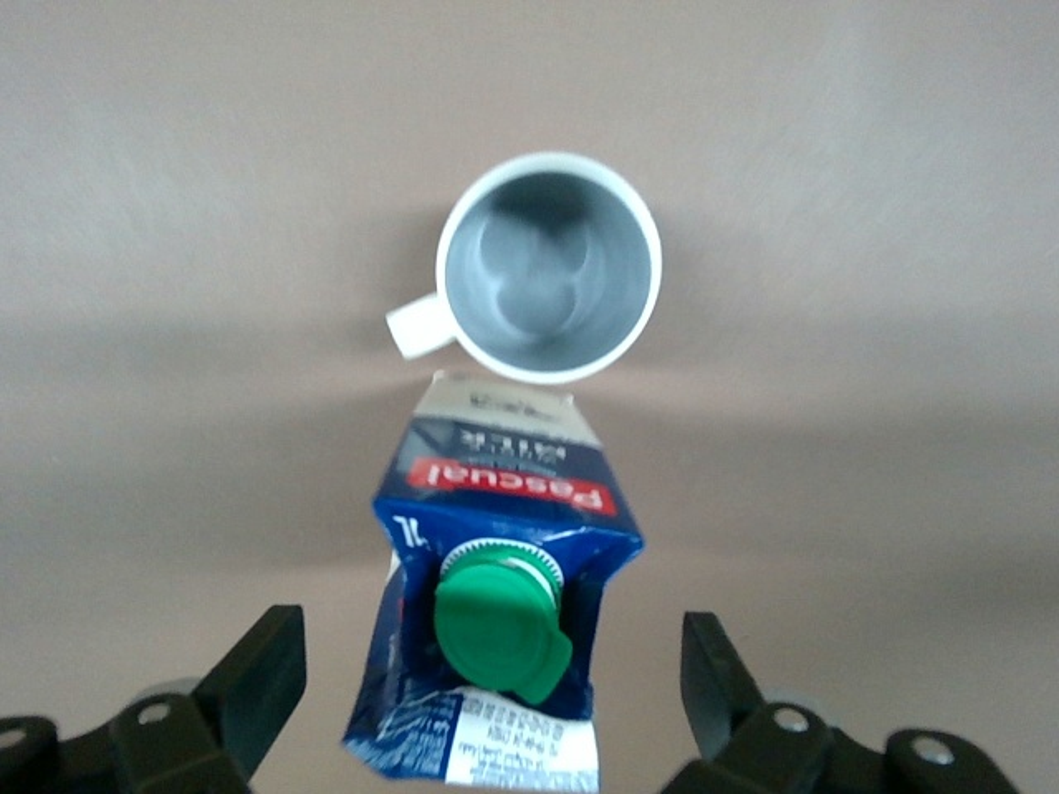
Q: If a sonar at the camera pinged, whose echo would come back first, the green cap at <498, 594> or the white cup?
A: the green cap
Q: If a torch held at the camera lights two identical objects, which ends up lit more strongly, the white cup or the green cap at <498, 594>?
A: the green cap
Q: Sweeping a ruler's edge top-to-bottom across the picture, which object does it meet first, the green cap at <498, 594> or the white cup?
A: the white cup
